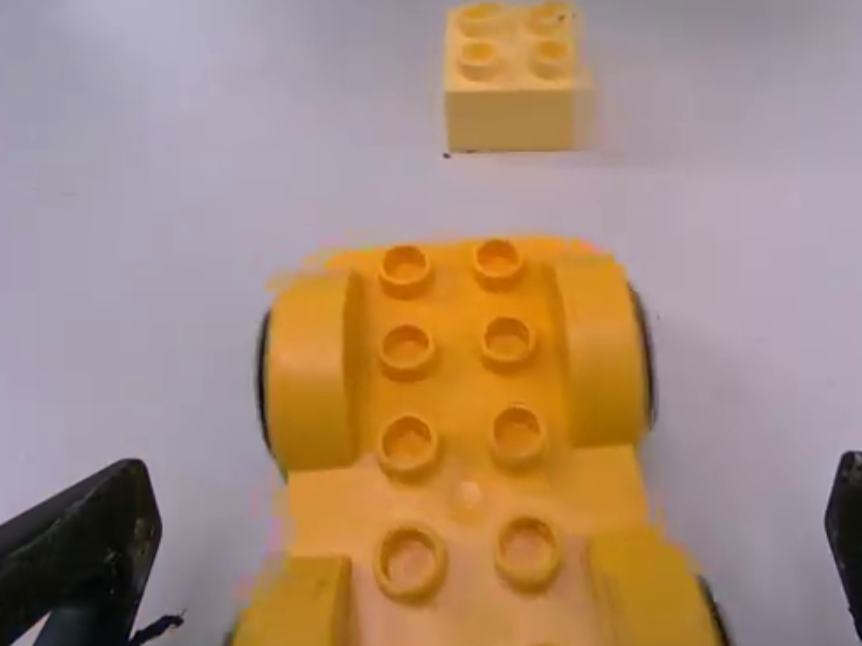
[request] For this image, determine the depth of the pale block. (in cm) Round it. Format: JSON
[reply] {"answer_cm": 16}
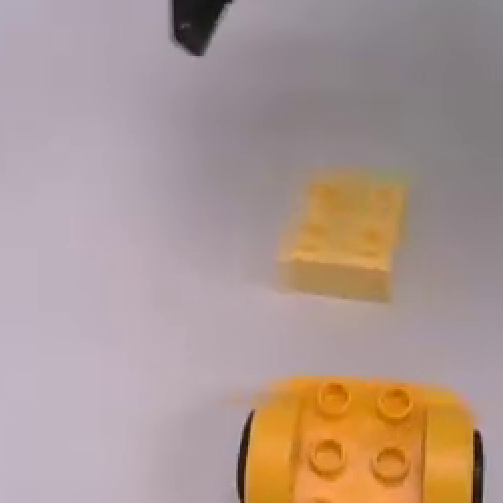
[request] For this image, determine the depth of the loose block. (in cm) Round it. Format: JSON
[reply] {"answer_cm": 25}
